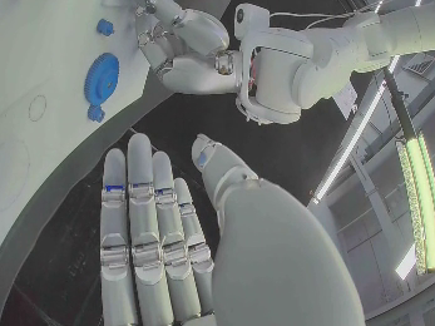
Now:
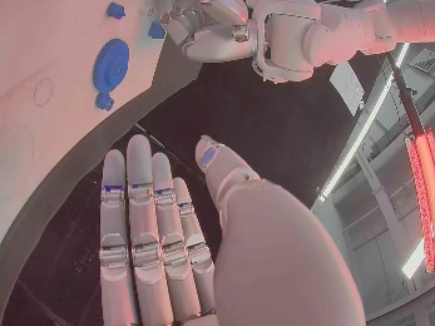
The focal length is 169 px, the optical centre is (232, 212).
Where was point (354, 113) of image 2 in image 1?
[346, 116]
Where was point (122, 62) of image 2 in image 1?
[112, 75]
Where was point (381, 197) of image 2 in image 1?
[375, 199]
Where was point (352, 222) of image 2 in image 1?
[347, 224]
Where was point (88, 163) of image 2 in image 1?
[82, 170]
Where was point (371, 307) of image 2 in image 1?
[367, 308]
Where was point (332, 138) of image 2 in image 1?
[325, 142]
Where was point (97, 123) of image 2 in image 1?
[89, 133]
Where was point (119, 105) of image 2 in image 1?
[110, 116]
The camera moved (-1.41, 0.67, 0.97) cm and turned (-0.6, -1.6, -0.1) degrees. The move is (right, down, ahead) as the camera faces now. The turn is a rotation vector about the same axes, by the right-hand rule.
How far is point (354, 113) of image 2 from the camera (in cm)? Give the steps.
Match in image 1: (346, 116)
Lens distortion: too large to triangulate
Estimated depth ≈ 96.8 cm
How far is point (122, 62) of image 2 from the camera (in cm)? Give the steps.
Match in image 1: (112, 75)
Lens distortion: too large to triangulate
Estimated depth ≈ 16.0 cm
